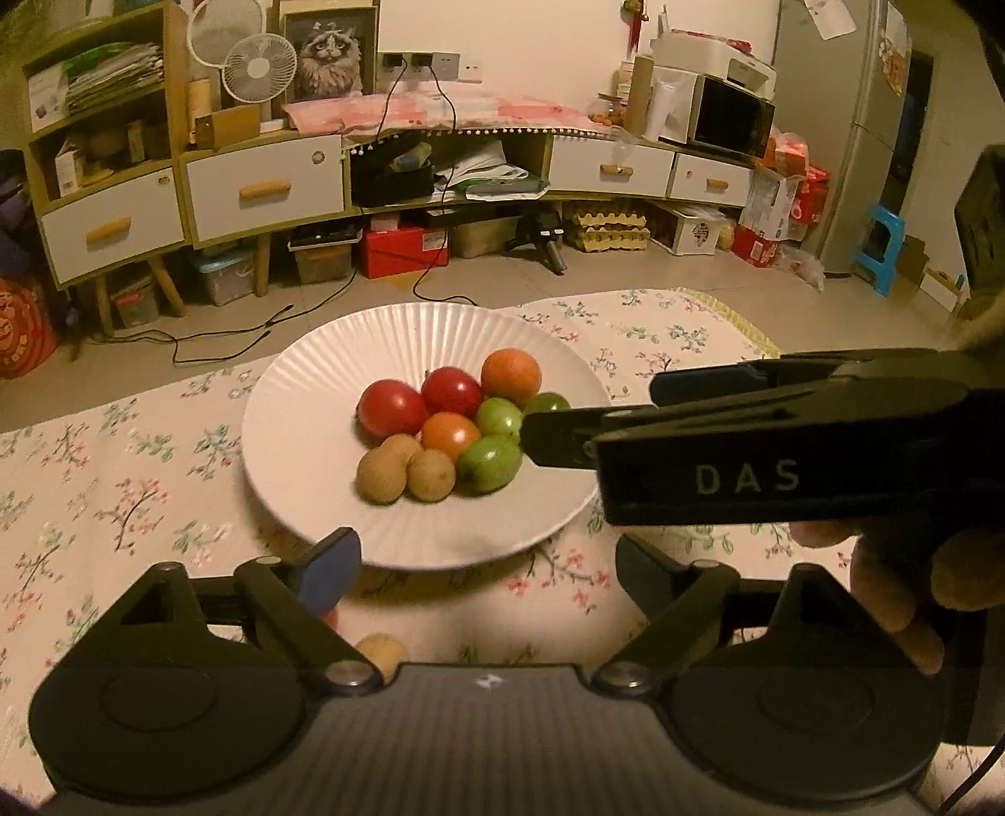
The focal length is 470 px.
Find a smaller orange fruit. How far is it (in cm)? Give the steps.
Pixel: (510, 375)
Edges: (483, 366), (540, 385)
Span in pixels = √((540 − 483)² + (385 − 366)²) = 60 px
Physical span ≈ 3.5 cm
Depth = focal length × physical span / span in pixels = 470 × 3.5 / 60 = 27.4 cm
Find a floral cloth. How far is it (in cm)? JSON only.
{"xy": [110, 491], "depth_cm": 22.5}
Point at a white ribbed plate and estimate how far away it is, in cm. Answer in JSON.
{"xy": [305, 449], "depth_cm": 24.4}
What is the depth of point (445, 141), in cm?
101.1
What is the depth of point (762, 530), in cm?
24.3
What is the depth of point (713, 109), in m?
1.10
